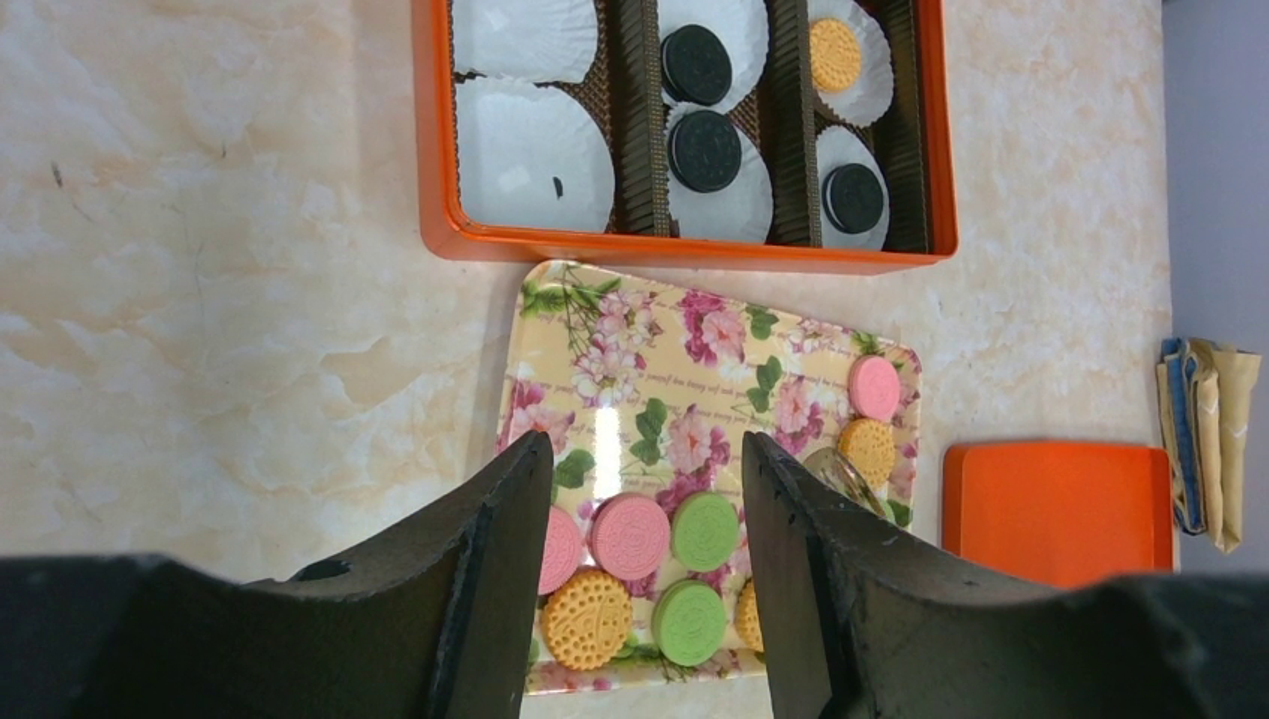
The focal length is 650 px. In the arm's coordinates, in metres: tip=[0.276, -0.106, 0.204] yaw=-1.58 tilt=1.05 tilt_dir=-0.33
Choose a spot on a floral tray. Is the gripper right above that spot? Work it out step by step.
Floral tray: at (659, 367)
Going straight down, the gripper lands at: (455, 432)
Error right in the image ≈ 0.111 m
Error up in the image ≈ 0.036 m
Image right, in the arm's axes = (cos(yaw), sin(yaw)) = (cos(-1.58), sin(-1.58)) = (-0.009, -1.000)
Image up, in the arm's axes = (-sin(yaw), cos(yaw)) = (1.000, -0.009)
Move = error right × image right + error up × image up = 0.111 × (-0.009, -1.000) + 0.036 × (1.000, -0.009) = (0.035, -0.111) m
Goal = tip + move = (0.276, -0.106) + (0.035, -0.111) = (0.311, -0.217) m
Distance to move = √(0.035² + (-0.111)²) = 0.116 m
Lined up (within 0.02 m)? 0.116 ≥ 0.02, so no
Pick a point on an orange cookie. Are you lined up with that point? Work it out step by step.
Orange cookie: at (588, 613)
Going straight down, the gripper lands at: (455, 432)
Error right in the image ≈ 0.067 m
Error up in the image ≈ -0.091 m
Image right, in the arm's axes = (cos(yaw), sin(yaw)) = (cos(-1.58), sin(-1.58)) = (-0.009, -1.000)
Image up, in the arm's axes = (-sin(yaw), cos(yaw)) = (1.000, -0.009)
Move = error right × image right + error up × image up = 0.067 × (-0.009, -1.000) + (-0.091) × (1.000, -0.009) = (-0.092, -0.066) m
Goal = tip + move = (0.276, -0.106) + (-0.092, -0.066) = (0.184, -0.172) m
Distance to move = √((-0.092)² + (-0.066)²) = 0.113 m
Lined up (within 0.02 m)? 0.113 ≥ 0.02, so no
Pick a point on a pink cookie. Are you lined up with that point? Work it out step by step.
Pink cookie: at (632, 525)
Going straight down, the gripper lands at: (455, 432)
Error right in the image ≈ 0.092 m
Error up in the image ≈ -0.049 m
Image right, in the arm's axes = (cos(yaw), sin(yaw)) = (cos(-1.58), sin(-1.58)) = (-0.009, -1.000)
Image up, in the arm's axes = (-sin(yaw), cos(yaw)) = (1.000, -0.009)
Move = error right × image right + error up × image up = 0.092 × (-0.009, -1.000) + (-0.049) × (1.000, -0.009) = (-0.050, -0.092) m
Goal = tip + move = (0.276, -0.106) + (-0.050, -0.092) = (0.226, -0.198) m
Distance to move = √((-0.050)² + (-0.092)²) = 0.105 m
Lined up (within 0.02 m)? 0.105 ≥ 0.02, so no
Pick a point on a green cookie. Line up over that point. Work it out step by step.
Green cookie: at (689, 617)
Going straight down, the gripper lands at: (455, 432)
Error right in the image ≈ 0.128 m
Error up in the image ≈ -0.103 m
Image right, in the arm's axes = (cos(yaw), sin(yaw)) = (cos(-1.58), sin(-1.58)) = (-0.009, -1.000)
Image up, in the arm's axes = (-sin(yaw), cos(yaw)) = (1.000, -0.009)
Move = error right × image right + error up × image up = 0.128 × (-0.009, -1.000) + (-0.103) × (1.000, -0.009) = (-0.104, -0.127) m
Goal = tip + move = (0.276, -0.106) + (-0.104, -0.127) = (0.172, -0.233) m
Distance to move = √((-0.104)² + (-0.127)²) = 0.164 m
Lined up before moving (within 0.02 m)? 0.164 ≥ 0.02, so no
